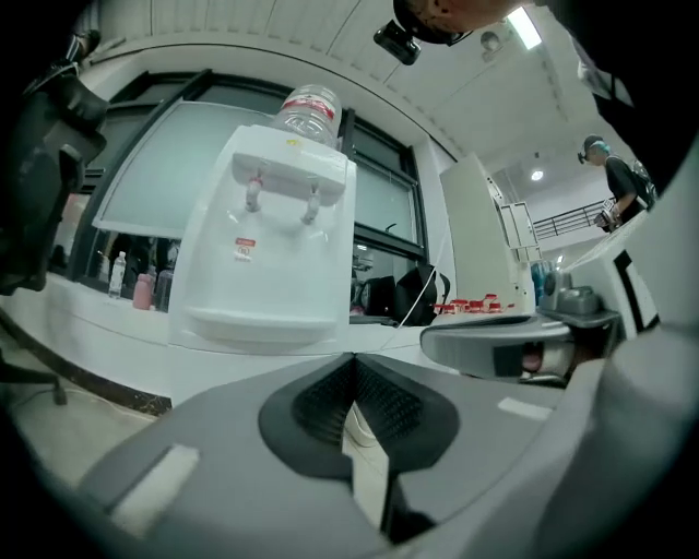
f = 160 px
In this picture, how far from the camera is the dispenser at (x=268, y=240)? Answer: 26.8 cm
Say which is nearer to the lens: point (x=249, y=145) or point (x=383, y=209). Answer: point (x=249, y=145)
How much distance separates the camera from point (x=273, y=156)? Answer: 25.7 cm
Taking depth into account, what's the distance between the dispenser at (x=268, y=240) and point (x=383, y=209)? Answer: 132.4 cm
